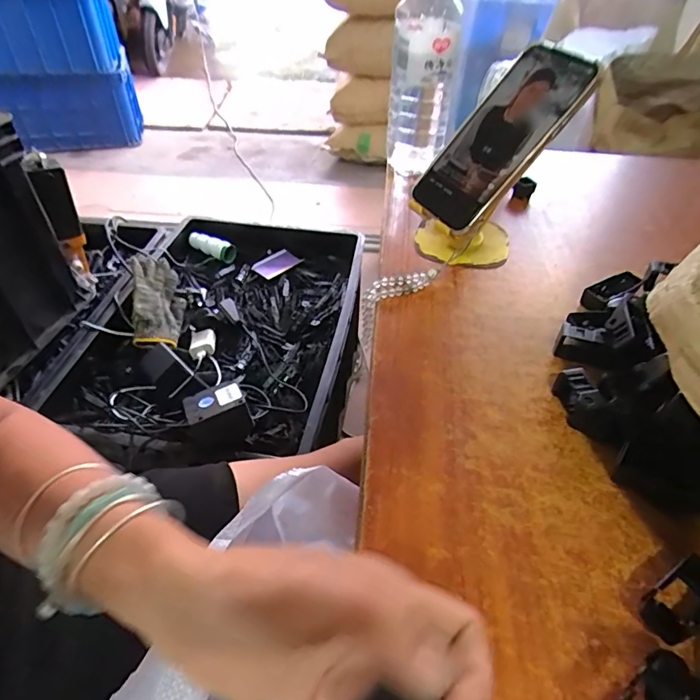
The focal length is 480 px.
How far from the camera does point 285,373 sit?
2.608ft

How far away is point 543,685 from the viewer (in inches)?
8.50

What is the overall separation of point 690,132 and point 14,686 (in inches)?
46.64

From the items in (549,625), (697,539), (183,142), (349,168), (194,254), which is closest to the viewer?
(549,625)

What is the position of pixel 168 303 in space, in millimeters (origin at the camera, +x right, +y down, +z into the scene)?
(-341, -87, 897)

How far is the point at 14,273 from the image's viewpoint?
68.8cm

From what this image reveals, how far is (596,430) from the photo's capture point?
31.2 cm

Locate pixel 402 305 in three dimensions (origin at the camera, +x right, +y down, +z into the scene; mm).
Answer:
(45, -38, 407)

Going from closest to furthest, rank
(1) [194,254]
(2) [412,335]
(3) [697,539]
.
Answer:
(3) [697,539] → (2) [412,335] → (1) [194,254]

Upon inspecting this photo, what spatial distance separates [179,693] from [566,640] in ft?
0.679

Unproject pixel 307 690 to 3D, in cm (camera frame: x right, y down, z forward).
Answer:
(-1.6, 13.2, 18.4)

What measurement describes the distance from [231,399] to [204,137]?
1.914 m

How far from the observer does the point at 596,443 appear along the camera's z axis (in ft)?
1.024

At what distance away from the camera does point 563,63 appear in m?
0.391

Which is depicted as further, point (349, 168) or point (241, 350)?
point (349, 168)

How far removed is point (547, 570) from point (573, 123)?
780mm

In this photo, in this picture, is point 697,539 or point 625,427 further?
point 625,427

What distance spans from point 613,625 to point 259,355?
677 mm

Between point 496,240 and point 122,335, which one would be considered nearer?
point 496,240

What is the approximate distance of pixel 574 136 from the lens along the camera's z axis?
0.823m

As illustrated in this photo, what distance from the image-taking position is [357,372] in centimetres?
114.5

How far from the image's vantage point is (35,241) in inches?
27.87

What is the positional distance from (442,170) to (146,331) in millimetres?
578
